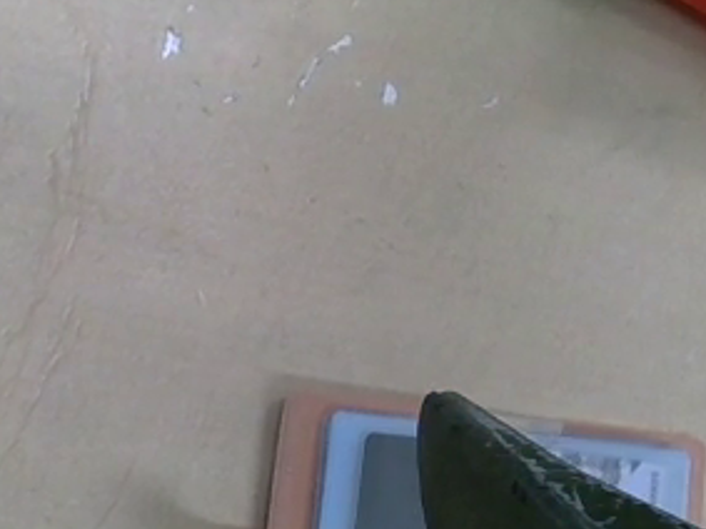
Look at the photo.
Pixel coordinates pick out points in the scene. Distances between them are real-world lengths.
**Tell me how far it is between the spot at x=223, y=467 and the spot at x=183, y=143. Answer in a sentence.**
Measured point to point, the spot at x=223, y=467 and the spot at x=183, y=143 are 0.093 metres apart.

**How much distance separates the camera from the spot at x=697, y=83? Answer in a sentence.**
The spot at x=697, y=83 lies at roughly 0.363 metres from the camera.

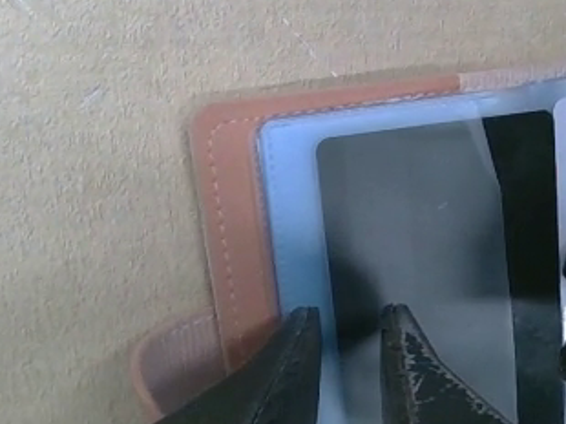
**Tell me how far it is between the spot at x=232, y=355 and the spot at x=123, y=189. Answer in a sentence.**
Measured point to point, the spot at x=232, y=355 and the spot at x=123, y=189 are 0.042 metres apart.

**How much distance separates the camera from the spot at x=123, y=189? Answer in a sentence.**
The spot at x=123, y=189 lies at roughly 0.144 metres from the camera.

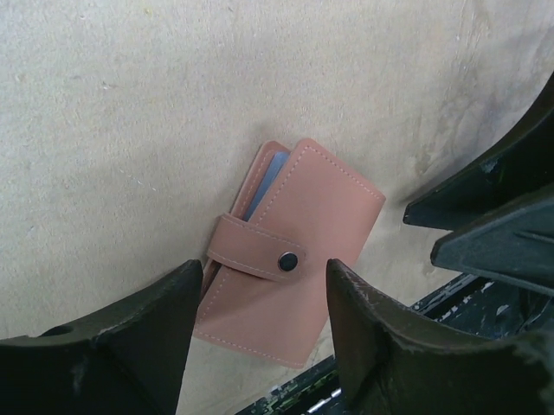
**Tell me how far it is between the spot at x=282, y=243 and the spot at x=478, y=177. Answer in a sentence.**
Measured point to point, the spot at x=282, y=243 and the spot at x=478, y=177 are 0.122 metres apart.

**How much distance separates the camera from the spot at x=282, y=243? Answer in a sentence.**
The spot at x=282, y=243 lies at roughly 0.153 metres from the camera.

